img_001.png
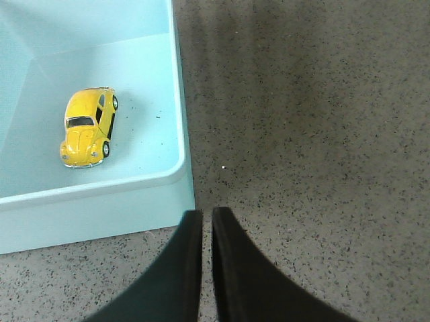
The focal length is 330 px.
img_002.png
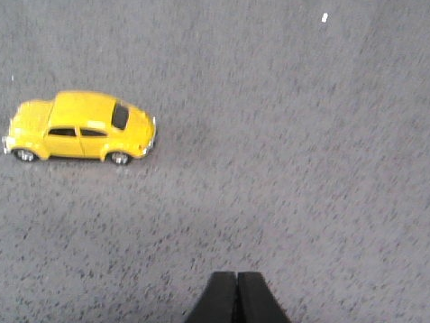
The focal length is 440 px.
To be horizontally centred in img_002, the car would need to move right.
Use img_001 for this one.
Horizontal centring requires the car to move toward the right.
